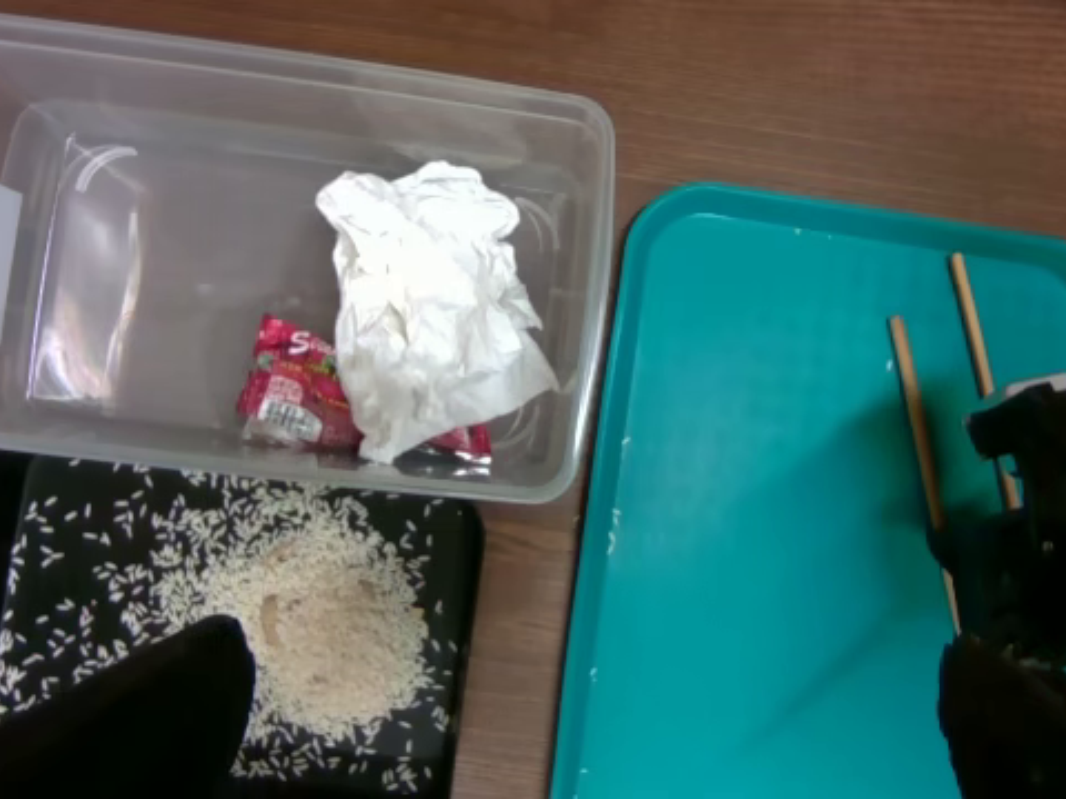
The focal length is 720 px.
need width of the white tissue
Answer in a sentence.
The width across the white tissue works out to 9.8 cm.

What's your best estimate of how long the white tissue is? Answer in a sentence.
Measured end to end, the white tissue is approximately 13.9 cm.

